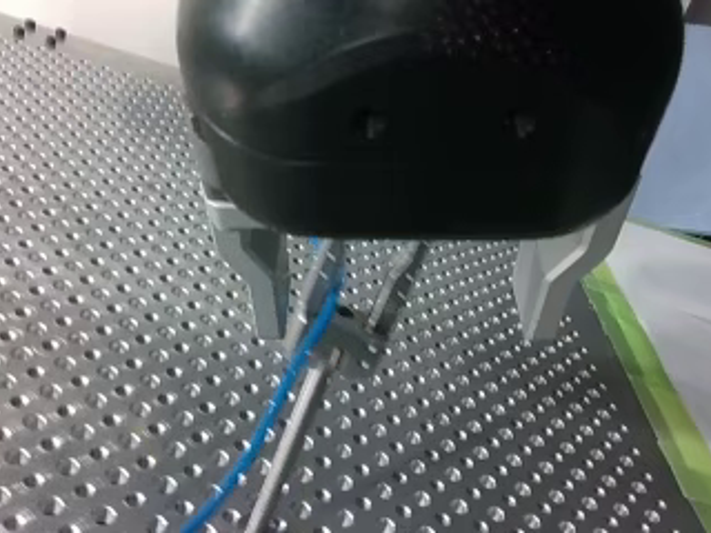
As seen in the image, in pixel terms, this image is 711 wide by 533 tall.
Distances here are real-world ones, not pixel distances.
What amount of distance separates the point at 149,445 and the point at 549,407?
0.25 meters

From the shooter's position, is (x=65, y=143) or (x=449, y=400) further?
(x=65, y=143)

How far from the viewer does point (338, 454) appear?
0.34 m

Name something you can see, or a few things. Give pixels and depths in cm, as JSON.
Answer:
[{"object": "clip", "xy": [361, 334], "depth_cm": 21.1}, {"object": "thin post", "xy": [294, 429], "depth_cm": 24.0}]

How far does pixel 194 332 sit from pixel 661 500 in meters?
0.28

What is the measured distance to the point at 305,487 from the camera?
30.9 cm

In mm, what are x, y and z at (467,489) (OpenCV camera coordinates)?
(58, 115, 344)

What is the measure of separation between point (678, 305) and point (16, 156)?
58.0 centimetres

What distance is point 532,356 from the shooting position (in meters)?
0.47

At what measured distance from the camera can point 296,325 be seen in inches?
8.28

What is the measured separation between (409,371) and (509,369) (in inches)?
3.16

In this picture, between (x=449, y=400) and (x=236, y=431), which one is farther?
(x=449, y=400)

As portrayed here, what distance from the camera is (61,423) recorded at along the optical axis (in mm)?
295

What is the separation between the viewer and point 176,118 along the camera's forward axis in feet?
2.00

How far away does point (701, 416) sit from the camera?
0.48 meters

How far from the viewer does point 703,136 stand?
974mm

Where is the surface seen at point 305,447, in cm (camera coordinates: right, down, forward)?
(-2.5, 9.1, 33.7)

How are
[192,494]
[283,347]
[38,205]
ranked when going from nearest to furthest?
[192,494] → [283,347] → [38,205]
